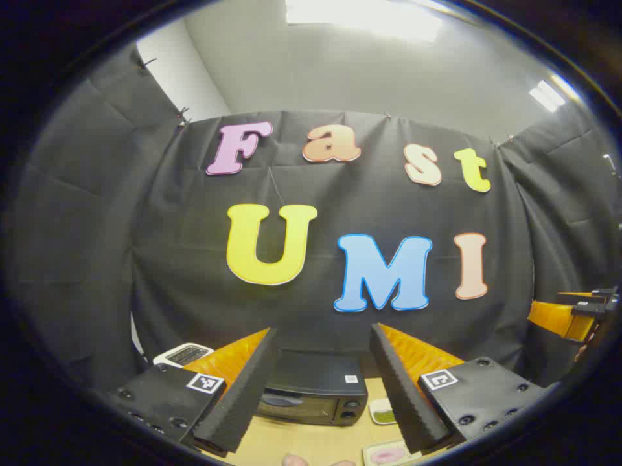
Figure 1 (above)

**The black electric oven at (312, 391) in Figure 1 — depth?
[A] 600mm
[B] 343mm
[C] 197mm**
B

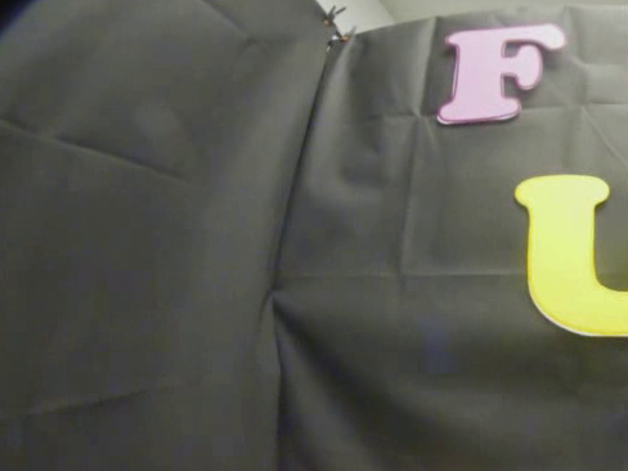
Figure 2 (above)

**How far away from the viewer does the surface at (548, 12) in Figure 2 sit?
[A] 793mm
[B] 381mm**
A

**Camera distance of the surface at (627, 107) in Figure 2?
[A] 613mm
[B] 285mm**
A

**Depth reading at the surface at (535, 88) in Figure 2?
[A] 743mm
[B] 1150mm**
A

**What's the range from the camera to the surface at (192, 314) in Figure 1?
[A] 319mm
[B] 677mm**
B

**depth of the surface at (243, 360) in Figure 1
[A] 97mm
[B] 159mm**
A

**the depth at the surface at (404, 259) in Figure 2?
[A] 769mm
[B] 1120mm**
A

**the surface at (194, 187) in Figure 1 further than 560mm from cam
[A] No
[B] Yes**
B

